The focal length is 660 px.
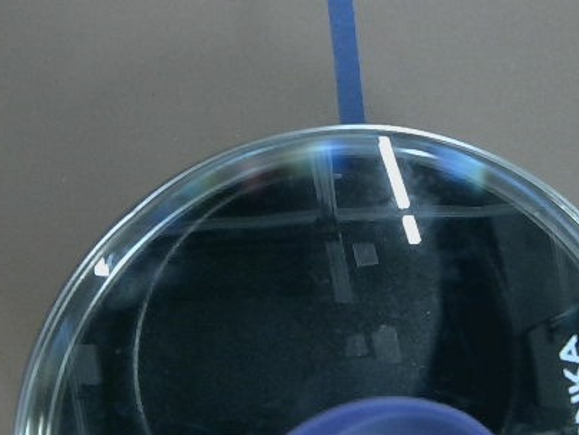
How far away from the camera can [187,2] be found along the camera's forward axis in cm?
26.0

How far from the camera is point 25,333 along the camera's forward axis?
26.9 cm

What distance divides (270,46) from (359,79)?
0.037m

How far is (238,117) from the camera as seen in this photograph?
0.263 m

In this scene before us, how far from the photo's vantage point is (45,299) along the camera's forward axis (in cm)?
26.8

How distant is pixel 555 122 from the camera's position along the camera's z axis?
264 mm

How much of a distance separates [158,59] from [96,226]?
69 millimetres

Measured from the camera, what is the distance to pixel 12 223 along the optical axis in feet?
0.872

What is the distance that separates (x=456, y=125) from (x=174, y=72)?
0.375ft

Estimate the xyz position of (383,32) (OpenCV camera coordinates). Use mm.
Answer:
(37, -74, 261)

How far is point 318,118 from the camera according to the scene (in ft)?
0.863

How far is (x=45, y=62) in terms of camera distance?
26.1cm

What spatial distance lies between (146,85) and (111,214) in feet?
0.170

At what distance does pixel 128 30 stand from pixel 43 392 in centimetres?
13.4

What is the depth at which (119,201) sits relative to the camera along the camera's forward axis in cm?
26.5

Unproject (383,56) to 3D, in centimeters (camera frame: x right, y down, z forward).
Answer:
(3.7, -6.4, 26.1)

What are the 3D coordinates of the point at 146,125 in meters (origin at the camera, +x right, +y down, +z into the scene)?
(-0.055, -0.036, 0.263)

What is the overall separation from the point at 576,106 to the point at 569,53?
0.022m
